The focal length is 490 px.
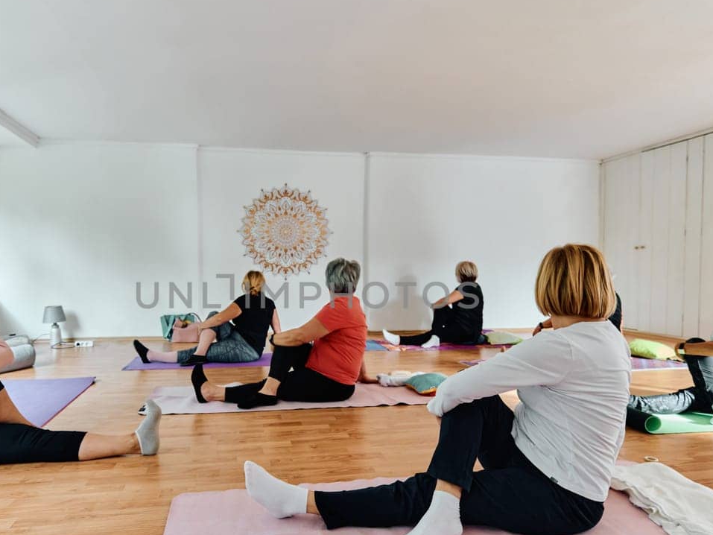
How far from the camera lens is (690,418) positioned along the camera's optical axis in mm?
3033

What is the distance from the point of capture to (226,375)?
4008 mm

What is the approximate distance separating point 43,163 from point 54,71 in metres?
2.60

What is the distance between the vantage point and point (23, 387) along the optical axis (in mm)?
3379

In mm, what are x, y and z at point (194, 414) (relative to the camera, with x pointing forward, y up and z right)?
(2812, -897, -998)

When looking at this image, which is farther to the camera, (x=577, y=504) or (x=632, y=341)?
(x=632, y=341)

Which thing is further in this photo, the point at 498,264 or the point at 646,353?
the point at 498,264

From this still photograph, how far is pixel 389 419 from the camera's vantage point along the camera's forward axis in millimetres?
2809

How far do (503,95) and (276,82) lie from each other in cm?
216

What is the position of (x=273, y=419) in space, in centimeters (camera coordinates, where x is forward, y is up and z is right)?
(275, -89, -50)

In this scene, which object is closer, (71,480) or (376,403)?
(71,480)

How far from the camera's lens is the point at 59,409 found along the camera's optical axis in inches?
112

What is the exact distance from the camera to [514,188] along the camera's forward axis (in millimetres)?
7709

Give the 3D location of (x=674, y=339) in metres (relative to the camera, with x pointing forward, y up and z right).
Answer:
(6.58, -0.93, 3.96)

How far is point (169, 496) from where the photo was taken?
1.73 m

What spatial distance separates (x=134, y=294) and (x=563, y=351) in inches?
236

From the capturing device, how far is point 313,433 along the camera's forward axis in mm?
2507

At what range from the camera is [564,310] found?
4.85ft

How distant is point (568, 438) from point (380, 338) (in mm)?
5049

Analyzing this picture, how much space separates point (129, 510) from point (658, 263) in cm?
729

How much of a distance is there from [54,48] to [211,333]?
2.59 meters

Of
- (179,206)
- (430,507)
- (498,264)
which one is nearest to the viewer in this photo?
(430,507)

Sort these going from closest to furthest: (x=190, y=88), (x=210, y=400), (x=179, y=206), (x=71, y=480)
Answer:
1. (x=71, y=480)
2. (x=210, y=400)
3. (x=190, y=88)
4. (x=179, y=206)
